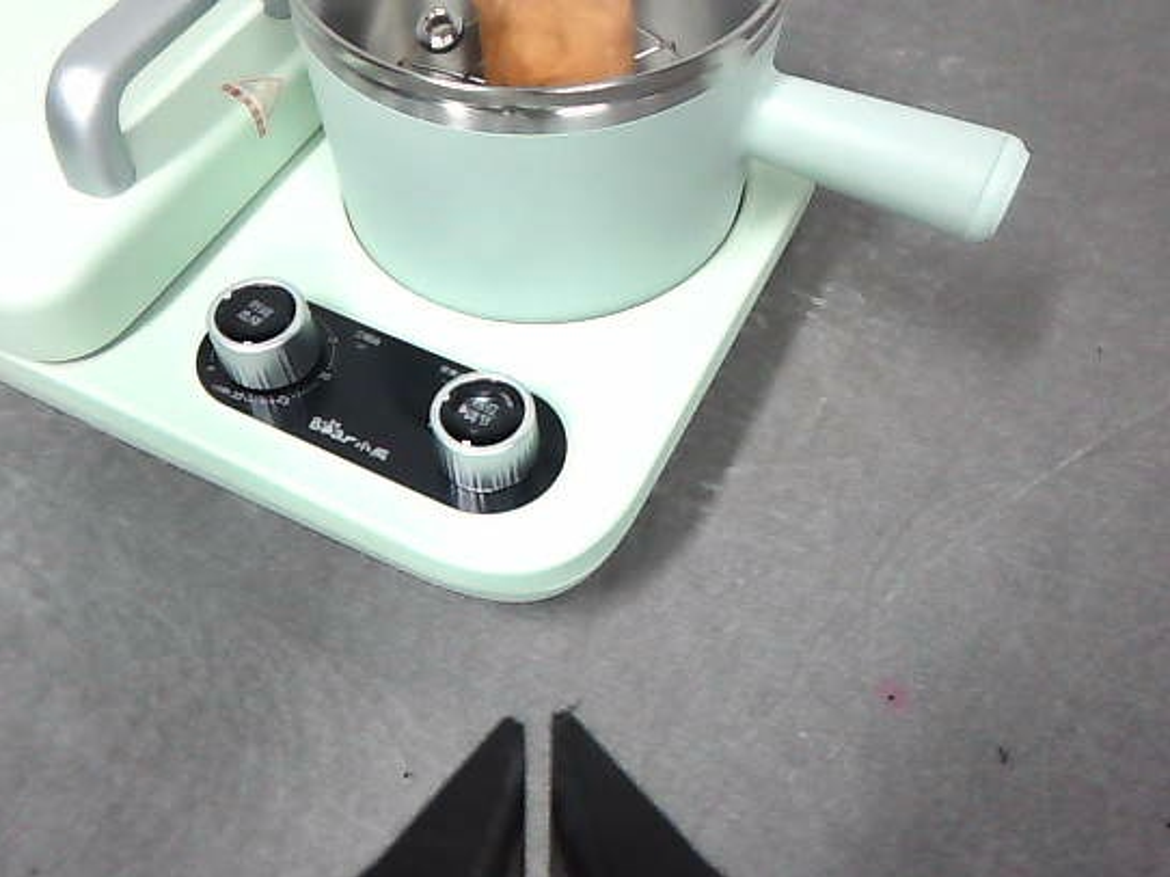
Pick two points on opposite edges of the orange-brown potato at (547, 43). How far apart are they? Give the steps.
Real span ≈ 4.9 cm
Opposite edges: (482, 43), (633, 43)
Span in the image = 633 - 482 = 151 px
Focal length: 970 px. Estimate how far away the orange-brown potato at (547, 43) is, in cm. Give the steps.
Depth = focal length · real span / span in the image = 970 · 4.9 / 151 = 31.5 cm
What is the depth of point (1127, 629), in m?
0.335
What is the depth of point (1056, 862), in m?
0.297
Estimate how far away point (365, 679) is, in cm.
33.4
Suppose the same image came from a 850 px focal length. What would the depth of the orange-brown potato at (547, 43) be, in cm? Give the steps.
Depth = focal length · real span / span in the image = 850 · 4.9 / 151 = 27.6 cm
